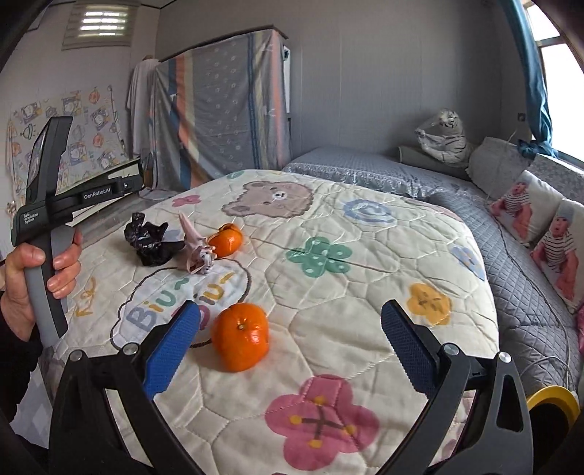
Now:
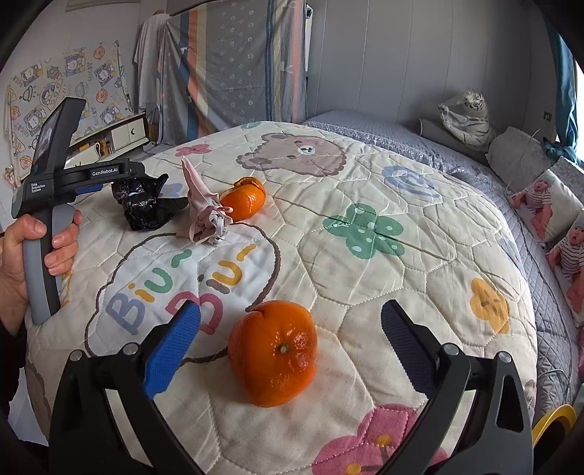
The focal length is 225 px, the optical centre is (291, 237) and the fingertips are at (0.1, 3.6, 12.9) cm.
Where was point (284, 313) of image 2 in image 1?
[244, 309]
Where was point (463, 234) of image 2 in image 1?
[409, 250]
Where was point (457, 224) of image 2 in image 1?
[405, 242]
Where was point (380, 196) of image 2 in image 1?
[337, 228]
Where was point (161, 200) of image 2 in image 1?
[164, 243]
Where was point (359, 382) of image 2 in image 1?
[301, 358]
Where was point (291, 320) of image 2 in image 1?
[248, 313]
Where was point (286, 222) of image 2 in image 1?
[257, 256]
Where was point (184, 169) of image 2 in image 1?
[180, 219]
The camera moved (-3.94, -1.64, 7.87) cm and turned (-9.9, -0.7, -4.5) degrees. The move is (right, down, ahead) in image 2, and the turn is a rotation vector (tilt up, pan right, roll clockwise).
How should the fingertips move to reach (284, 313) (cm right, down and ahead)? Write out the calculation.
Match in image 1: (244, 309)
Lens distortion: small
Without the rotation = (244, 309) rotated by (9.9, 0.7, 4.5) degrees = (245, 264)
Disparity in y = 264 - 313 = -49 px
Pixels from centre = 264 - 237 = 27 px
Depth = (focal length * move down - pixels from centre * move ahead) / disparity = (225 * (-1.64) - 27 * 7.87) / (-49) = (-369 - 212.49) / (-49) = -581.49 / (-49) = 11.9 cm
Right of the camera ~ -0.4 cm
Down from the camera ~ 4.2 cm
From the fingertips = (right, down, depth) - fingertips = (-0.4, 4.2, 11.9) - (0.1, 3.6, 12.9) = (-0.5, 0.6, -1.0) cm
Between the fingers? yes
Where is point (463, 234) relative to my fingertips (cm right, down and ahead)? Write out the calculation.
Match in image 1: (409, 250)
Lens distortion: too large to triangulate
Depth ~ 23.5 cm
Right of the camera ~ 22.9 cm
Down from the camera ~ -0.4 cm
From the fingertips = (right, down, depth) - fingertips = (22.9, -0.4, 23.5) - (0.1, 3.6, 12.9) = (22.8, -4.0, 10.6) cm
Between the fingers? no
